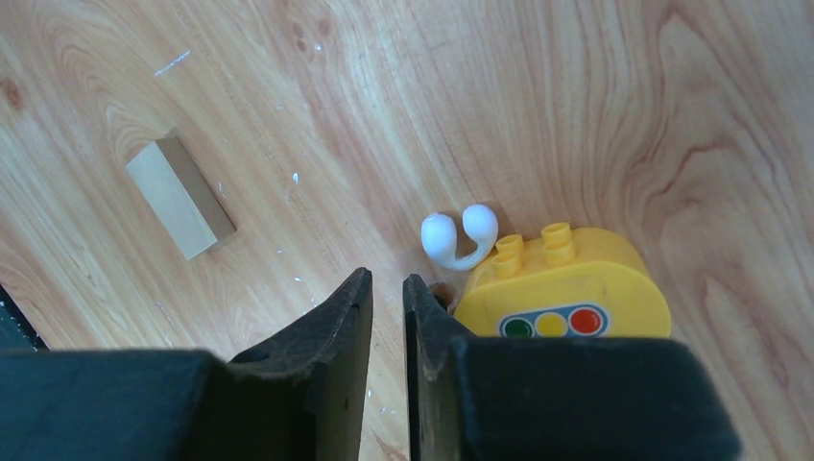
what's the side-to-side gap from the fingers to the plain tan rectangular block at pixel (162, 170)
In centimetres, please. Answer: 10 cm left to line up with the plain tan rectangular block at pixel (162, 170).
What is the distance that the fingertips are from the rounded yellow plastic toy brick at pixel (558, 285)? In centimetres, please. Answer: Around 6 cm, I'd say.
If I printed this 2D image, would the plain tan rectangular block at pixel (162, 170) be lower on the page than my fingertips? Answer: No.
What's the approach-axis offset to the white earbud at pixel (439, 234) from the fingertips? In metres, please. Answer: I'd say 0.01 m.
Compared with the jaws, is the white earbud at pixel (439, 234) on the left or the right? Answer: Right, I think.
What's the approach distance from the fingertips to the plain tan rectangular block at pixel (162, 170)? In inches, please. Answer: Around 2 in forward.
